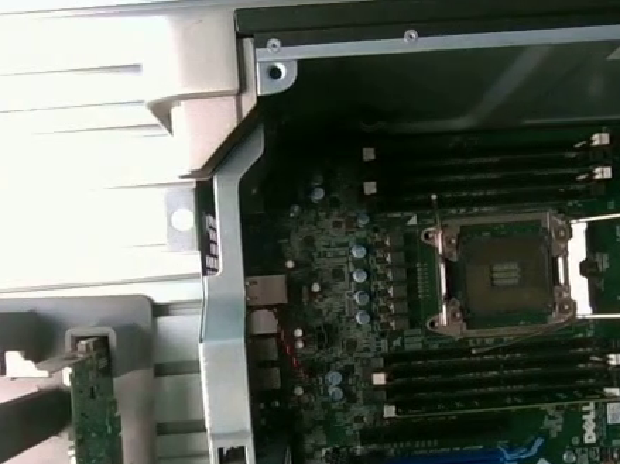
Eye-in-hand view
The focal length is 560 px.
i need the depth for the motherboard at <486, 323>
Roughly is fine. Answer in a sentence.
Its depth is about 14 inches.
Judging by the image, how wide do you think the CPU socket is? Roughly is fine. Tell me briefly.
The CPU socket: about 3 inches.
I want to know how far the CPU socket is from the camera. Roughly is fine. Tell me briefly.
Depth: 14 inches.
